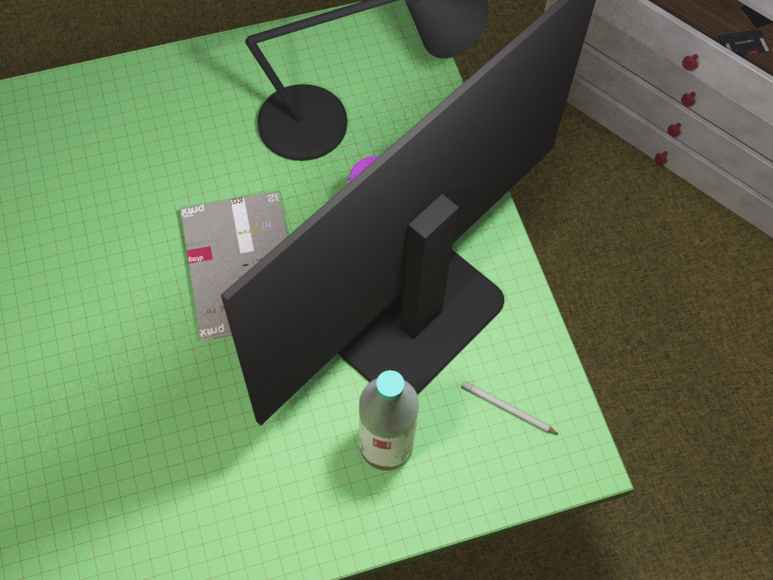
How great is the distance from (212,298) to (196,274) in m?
0.044

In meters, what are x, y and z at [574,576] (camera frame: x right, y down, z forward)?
(0.353, 0.536, 1.909)

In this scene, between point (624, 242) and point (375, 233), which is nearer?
point (375, 233)

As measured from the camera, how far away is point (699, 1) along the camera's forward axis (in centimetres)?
197.0

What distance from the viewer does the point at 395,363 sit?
1.333m

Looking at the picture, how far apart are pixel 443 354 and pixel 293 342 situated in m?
0.312

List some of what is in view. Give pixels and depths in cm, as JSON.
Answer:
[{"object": "bottle", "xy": [387, 421], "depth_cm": 113.8}, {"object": "pen", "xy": [508, 407], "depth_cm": 131.0}]

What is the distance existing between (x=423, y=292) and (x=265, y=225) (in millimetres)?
294

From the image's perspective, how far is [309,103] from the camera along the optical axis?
1508mm

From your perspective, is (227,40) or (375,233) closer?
(375,233)

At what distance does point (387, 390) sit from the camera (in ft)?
3.615

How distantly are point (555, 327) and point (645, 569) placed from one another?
76.8 cm

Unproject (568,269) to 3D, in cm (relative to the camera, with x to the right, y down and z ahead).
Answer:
(39.4, -4.3, 220.1)

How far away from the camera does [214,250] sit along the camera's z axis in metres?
1.400

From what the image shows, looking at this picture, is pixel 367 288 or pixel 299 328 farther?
pixel 367 288

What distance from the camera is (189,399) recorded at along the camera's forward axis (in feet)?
4.317

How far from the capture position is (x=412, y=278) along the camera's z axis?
121.1 cm

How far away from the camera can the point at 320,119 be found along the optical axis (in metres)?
1.495
